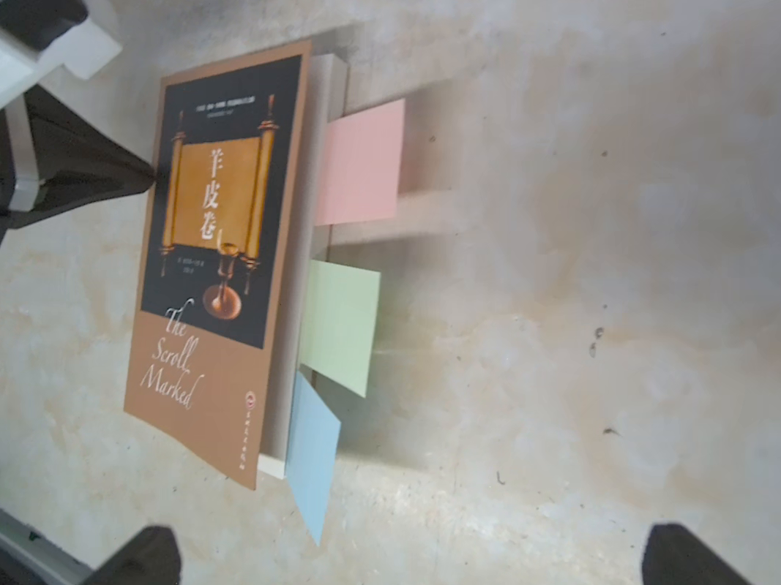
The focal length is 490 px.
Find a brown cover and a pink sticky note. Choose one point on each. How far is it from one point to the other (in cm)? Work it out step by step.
Brown cover: at (219, 211), depth ~ 26.5 cm
Pink sticky note: at (361, 159), depth ~ 24.6 cm
Gap in the image plane ~ 8.1 cm
Depth gap = 26.5 - 24.6 = 1.9 cm
Straight-line distance = sqrt(gap in the image plane**2 + depth gap**2) = sqrt(8.1**2 + 1.9**2) = 8.3 cm
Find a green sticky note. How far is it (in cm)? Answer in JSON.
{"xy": [341, 290], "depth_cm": 24.1}
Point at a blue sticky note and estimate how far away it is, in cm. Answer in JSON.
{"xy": [312, 449], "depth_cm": 22.9}
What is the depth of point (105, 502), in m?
0.34
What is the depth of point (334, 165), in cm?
25.3
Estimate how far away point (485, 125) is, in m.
0.23
